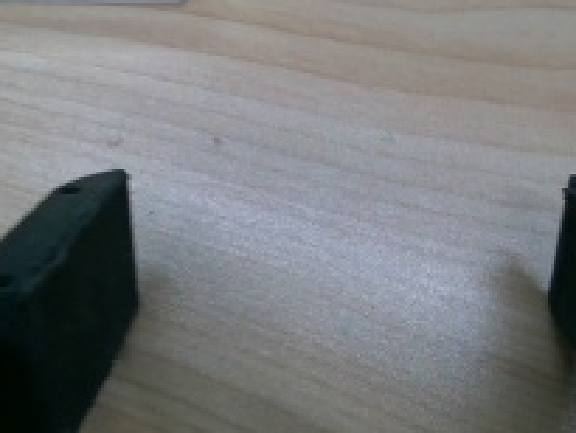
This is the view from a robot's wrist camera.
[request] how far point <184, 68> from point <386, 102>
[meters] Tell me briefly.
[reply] Looks like 0.042 m.
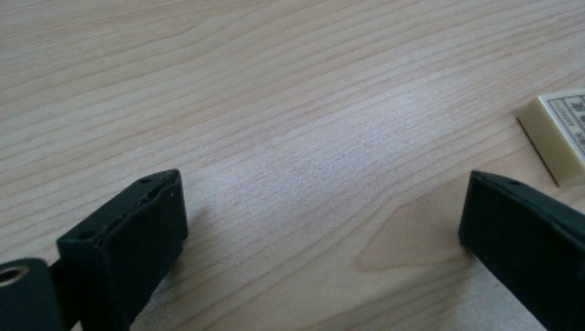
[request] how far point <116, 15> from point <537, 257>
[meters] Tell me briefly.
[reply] Looks like 0.189 m.
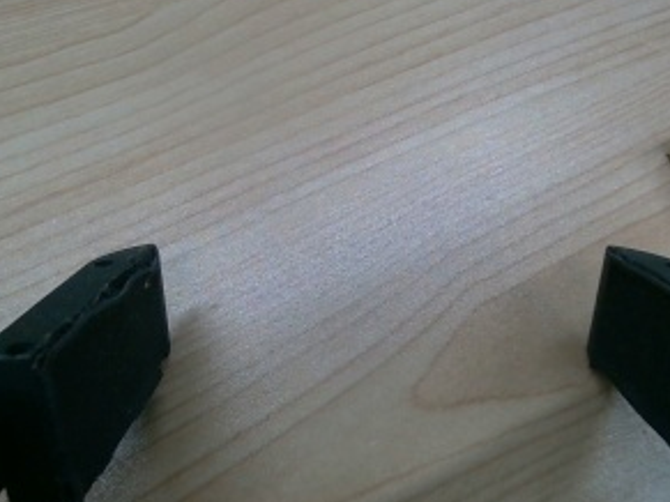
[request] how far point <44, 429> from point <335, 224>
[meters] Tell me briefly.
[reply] Looks like 0.070 m.
